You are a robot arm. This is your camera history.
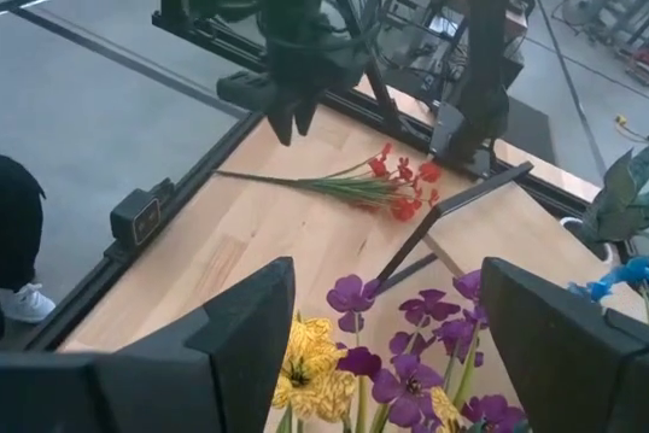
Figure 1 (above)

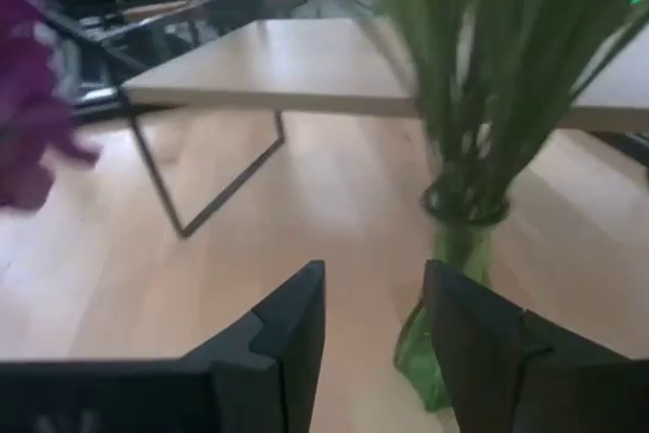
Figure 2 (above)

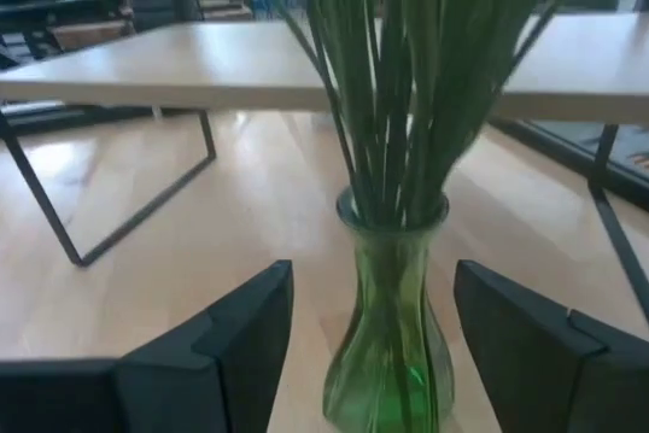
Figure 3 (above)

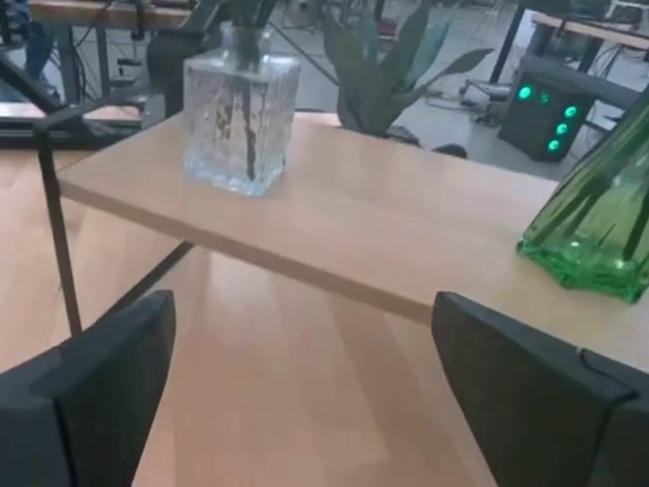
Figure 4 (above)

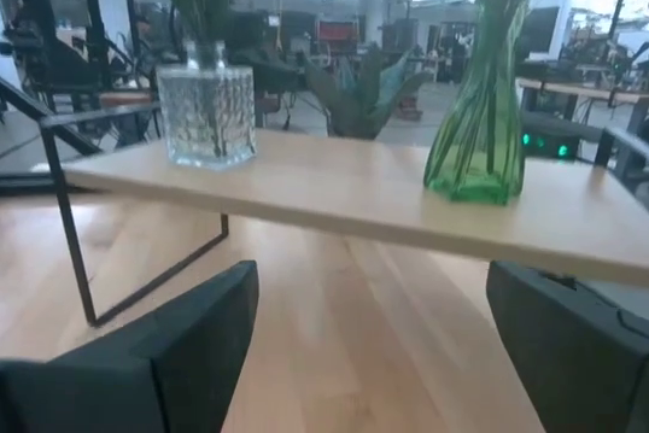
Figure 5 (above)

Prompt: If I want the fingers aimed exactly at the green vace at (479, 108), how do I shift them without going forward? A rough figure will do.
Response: Right 7 cm, then up 3 cm

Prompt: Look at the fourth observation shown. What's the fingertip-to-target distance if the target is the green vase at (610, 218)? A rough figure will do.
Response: 19 cm

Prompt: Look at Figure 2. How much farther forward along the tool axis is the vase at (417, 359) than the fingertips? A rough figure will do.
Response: 9 cm

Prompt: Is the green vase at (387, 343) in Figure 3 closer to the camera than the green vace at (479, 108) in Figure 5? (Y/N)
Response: Y

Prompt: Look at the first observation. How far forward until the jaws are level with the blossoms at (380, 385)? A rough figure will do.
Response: 6 cm

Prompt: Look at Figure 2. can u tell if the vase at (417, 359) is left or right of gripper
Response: Right

